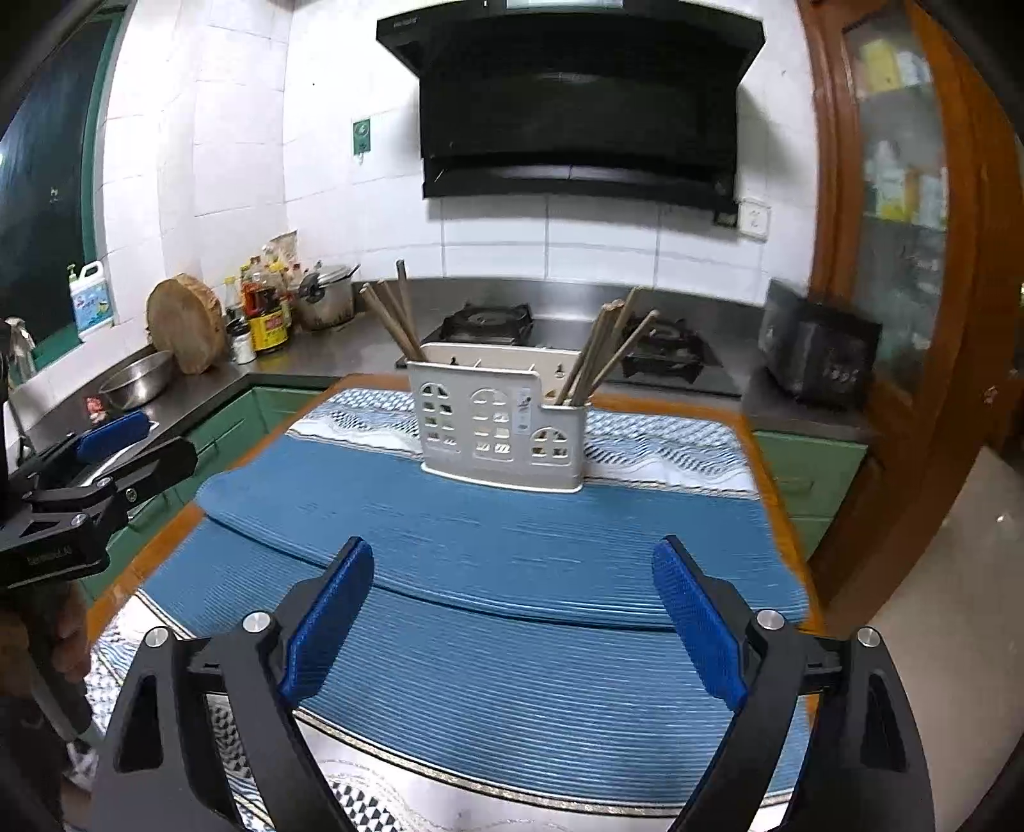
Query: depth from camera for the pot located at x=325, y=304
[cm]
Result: 108.2 cm.
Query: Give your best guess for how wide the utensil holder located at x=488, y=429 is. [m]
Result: 0.183 m.
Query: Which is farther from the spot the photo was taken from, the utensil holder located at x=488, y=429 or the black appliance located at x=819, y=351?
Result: The black appliance.
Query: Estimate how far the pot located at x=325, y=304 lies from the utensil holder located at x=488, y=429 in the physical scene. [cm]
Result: 95.7 cm.
